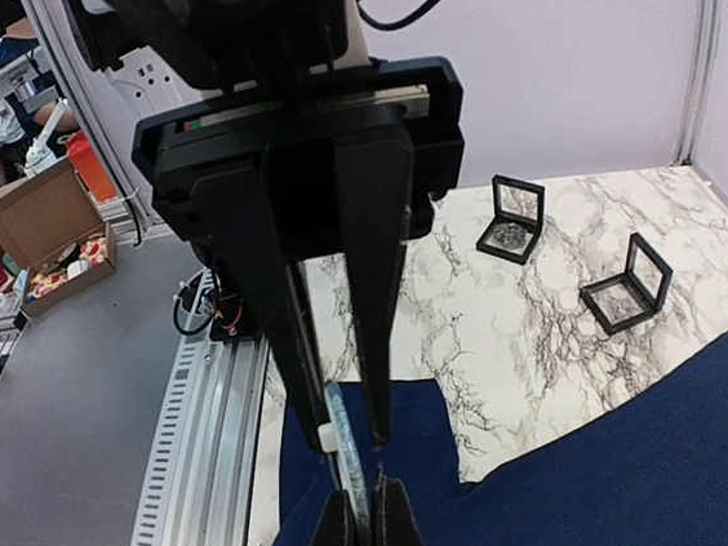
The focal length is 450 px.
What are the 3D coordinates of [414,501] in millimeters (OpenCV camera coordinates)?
(46, 197, 350)

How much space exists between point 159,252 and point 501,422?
592mm

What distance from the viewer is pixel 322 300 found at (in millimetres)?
553

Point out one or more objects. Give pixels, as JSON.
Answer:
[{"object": "brooch", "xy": [347, 453]}]

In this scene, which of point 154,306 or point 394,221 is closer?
point 394,221

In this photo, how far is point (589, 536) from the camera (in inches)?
11.64

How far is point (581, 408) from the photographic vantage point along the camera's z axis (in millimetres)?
386

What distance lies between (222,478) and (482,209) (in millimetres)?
487

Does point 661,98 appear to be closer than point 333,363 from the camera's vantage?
No

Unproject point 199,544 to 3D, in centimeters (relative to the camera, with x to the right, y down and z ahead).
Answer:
(-15.5, 25.8, 34.9)

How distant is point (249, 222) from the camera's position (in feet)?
0.352

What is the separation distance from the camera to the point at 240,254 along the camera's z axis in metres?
0.107

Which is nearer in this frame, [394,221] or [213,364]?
[394,221]

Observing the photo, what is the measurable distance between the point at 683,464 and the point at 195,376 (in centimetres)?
53.6

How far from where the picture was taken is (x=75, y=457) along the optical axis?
43.2 centimetres

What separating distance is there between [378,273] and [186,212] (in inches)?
2.46

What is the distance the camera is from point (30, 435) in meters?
0.462

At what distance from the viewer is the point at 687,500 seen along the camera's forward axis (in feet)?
0.951
